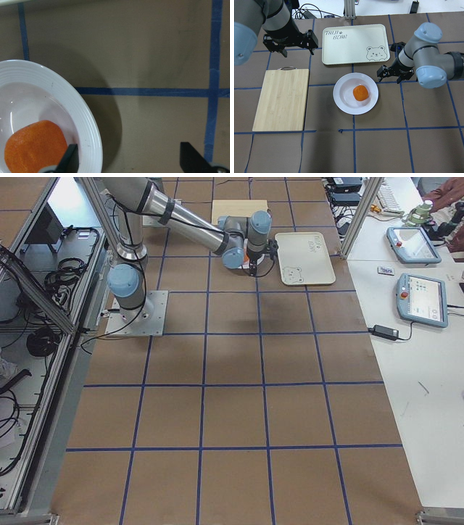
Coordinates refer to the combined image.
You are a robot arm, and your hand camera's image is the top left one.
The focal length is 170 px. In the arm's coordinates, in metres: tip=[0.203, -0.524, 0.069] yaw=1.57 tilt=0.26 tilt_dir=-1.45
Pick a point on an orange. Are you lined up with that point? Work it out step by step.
Orange: pixel (34, 148)
Where the gripper would land: (136, 124)
Offset right in the image ≈ -0.109 m
Offset up in the image ≈ -0.014 m
Image right, in the arm's axes = (cos(yaw), sin(yaw)) = (cos(1.57), sin(1.57)) = (0.001, 1.000)
Image up, in the arm's axes = (-sin(yaw), cos(yaw)) = (-1.000, 0.001)
Move = offset right * image right + offset up * image up = -0.109 * (0.001, 1.000) + (-0.014) * (-1.000, 0.001) = (0.014, -0.109) m
Goal = tip + move = (0.203, -0.524) + (0.014, -0.109) = (0.217, -0.633) m
Distance to move = sqrt(0.014^2 + (-0.109)^2) = 0.110 m
Lined up (within 0.02 m)? 0.110 >= 0.02, so no
